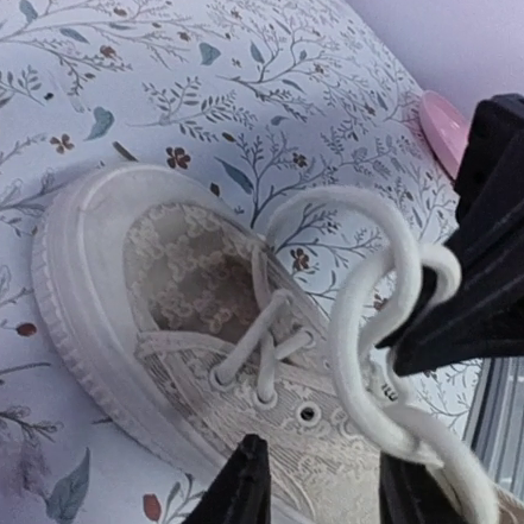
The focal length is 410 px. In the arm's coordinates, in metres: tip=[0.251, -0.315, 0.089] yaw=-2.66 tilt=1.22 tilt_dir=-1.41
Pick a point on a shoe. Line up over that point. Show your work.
Shoe: pixel (175, 315)
Spot straight below the gripper: (324, 450)
Offset right in the image ≈ -0.027 m
Offset up in the image ≈ 0.050 m
Image right, in the arm's axes = (cos(yaw), sin(yaw)) = (cos(-2.66), sin(-2.66)) = (-0.886, -0.463)
Image up, in the arm's axes = (-sin(yaw), cos(yaw)) = (0.463, -0.886)
Move = offset right × image right + offset up × image up = -0.027 × (-0.886, -0.463) + 0.050 × (0.463, -0.886) = (0.047, -0.032) m
New position = tip + move = (0.251, -0.315) + (0.047, -0.032) = (0.298, -0.347) m
Distance to move = √(0.047² + (-0.032)²) = 0.057 m
Lined up to begin with (within 0.02 m)? 0.057 ≥ 0.02, so no
